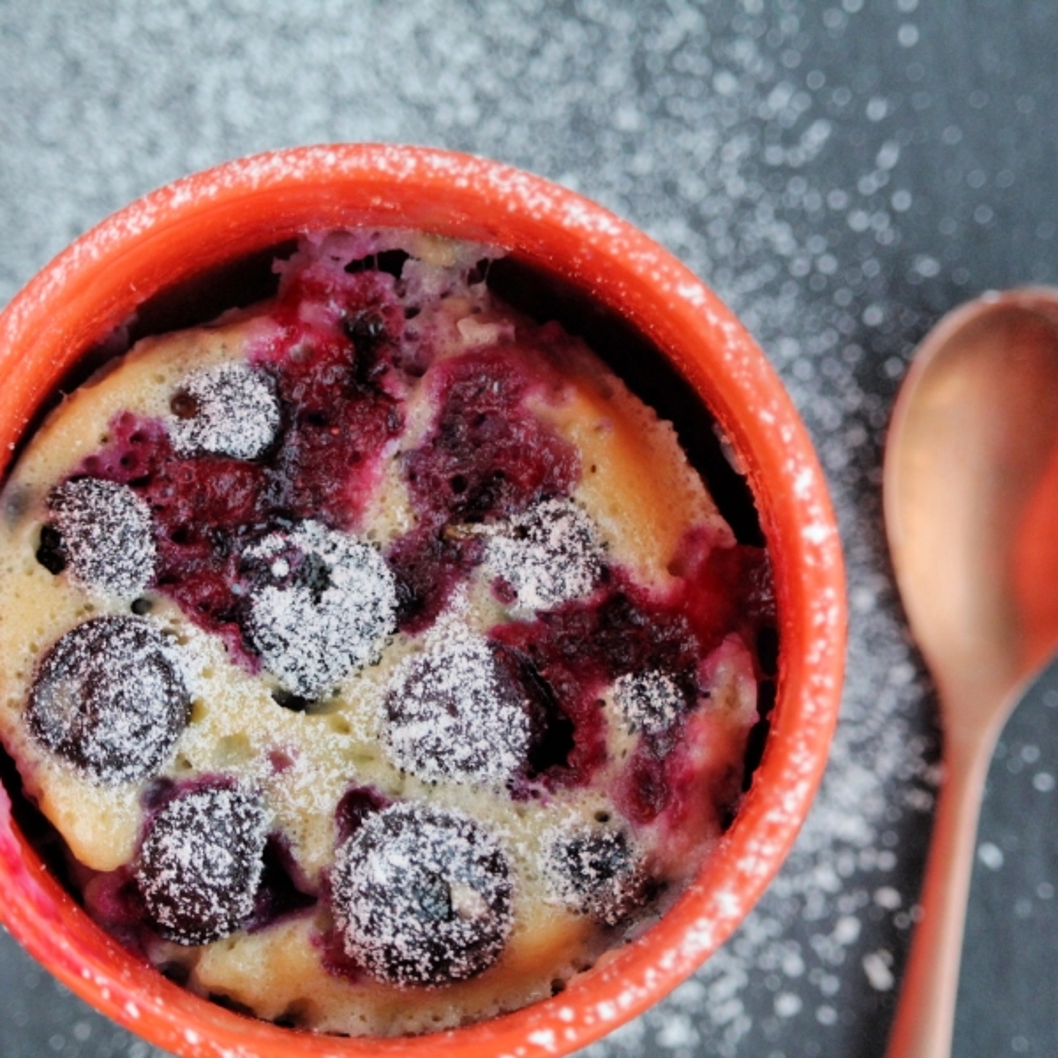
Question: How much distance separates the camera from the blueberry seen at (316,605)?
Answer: The blueberry seen at (316,605) lies at roughly 17.9 cm from the camera.

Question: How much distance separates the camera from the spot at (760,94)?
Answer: The spot at (760,94) lies at roughly 22.0 cm from the camera.

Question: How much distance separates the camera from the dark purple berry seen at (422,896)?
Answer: The dark purple berry seen at (422,896) lies at roughly 17.6 cm from the camera.

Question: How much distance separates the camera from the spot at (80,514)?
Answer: The spot at (80,514) lies at roughly 18.0 cm from the camera.

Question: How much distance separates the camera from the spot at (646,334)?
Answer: The spot at (646,334) lies at roughly 18.8 cm from the camera.

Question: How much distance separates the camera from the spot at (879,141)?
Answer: The spot at (879,141) lies at roughly 22.0 cm from the camera.

